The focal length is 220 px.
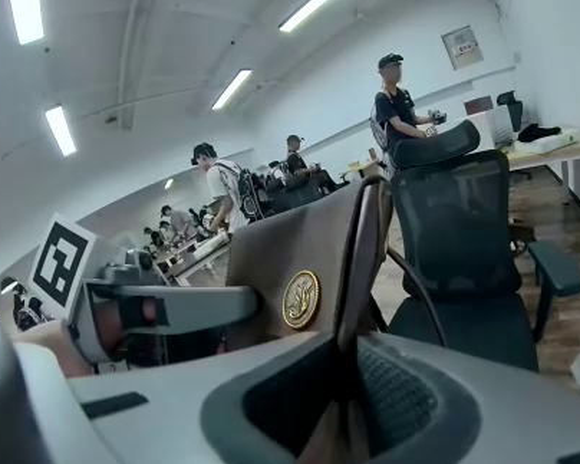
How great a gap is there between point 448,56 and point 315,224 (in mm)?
3694

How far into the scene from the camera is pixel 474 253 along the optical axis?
618 mm

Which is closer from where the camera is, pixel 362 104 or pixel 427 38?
pixel 427 38

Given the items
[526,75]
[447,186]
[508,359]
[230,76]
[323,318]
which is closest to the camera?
[323,318]

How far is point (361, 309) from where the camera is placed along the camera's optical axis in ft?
0.33

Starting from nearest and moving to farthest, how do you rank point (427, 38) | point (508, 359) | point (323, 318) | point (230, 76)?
point (323, 318), point (508, 359), point (427, 38), point (230, 76)

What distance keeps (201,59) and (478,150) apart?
3895mm

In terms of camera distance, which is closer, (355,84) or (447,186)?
(447,186)

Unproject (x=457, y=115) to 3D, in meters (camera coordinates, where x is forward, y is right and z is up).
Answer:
(2.294, 2.345, 1.744)

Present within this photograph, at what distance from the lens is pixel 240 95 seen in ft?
14.15

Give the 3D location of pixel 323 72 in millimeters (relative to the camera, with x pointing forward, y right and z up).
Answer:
(3364, 474, 2886)

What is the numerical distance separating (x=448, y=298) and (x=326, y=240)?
33.39 inches

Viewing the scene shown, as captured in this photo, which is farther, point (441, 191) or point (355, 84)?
point (355, 84)

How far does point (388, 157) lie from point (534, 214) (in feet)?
4.98

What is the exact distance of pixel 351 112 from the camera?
3416 mm

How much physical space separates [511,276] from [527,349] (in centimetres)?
29.8

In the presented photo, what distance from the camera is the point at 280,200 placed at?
3.02m

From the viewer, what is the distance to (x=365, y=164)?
3.51 metres

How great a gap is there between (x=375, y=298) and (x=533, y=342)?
3.876 feet

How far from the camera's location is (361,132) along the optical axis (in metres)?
3.43

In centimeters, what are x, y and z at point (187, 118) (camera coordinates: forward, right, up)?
(435.0, -229.9, 237.7)

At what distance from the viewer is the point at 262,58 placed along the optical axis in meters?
3.27

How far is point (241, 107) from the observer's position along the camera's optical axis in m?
4.84
